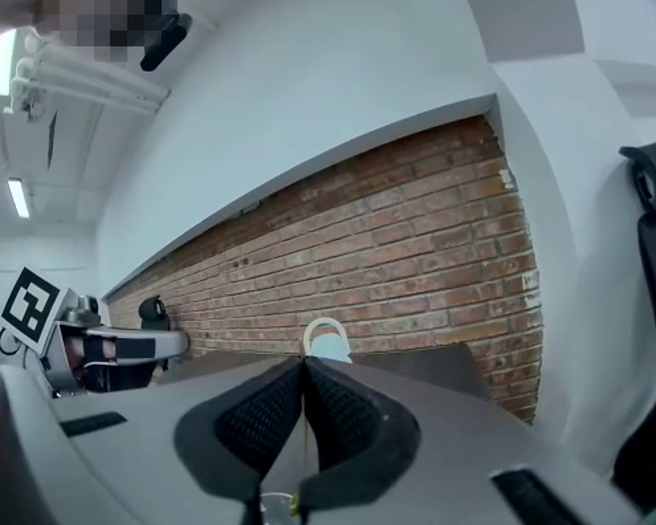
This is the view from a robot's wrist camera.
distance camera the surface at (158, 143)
approx. 106.5 centimeters

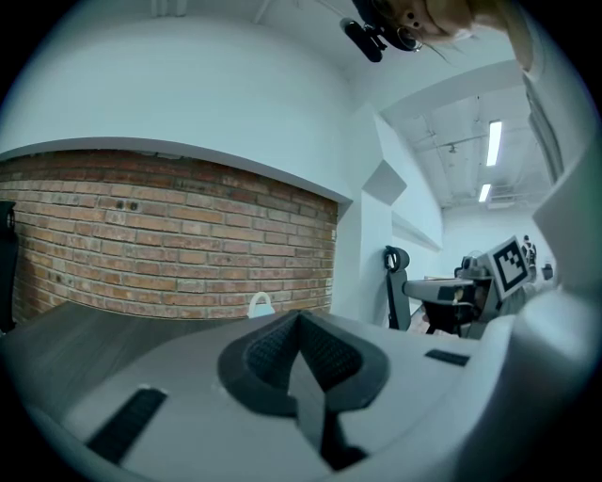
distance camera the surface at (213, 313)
approx. 51.5 centimeters

